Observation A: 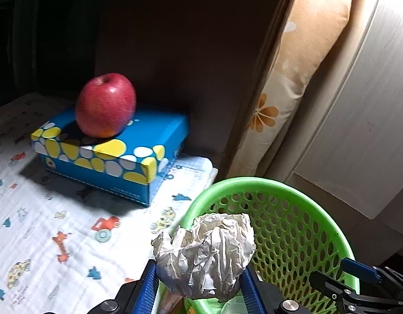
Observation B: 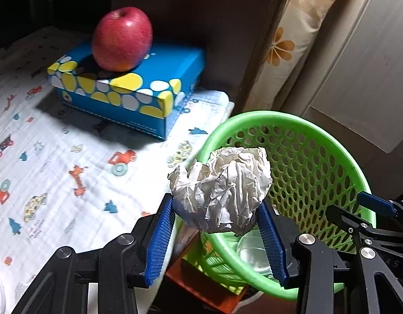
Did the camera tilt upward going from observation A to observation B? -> no
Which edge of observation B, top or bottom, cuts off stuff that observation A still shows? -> top
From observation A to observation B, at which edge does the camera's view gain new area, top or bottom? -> bottom
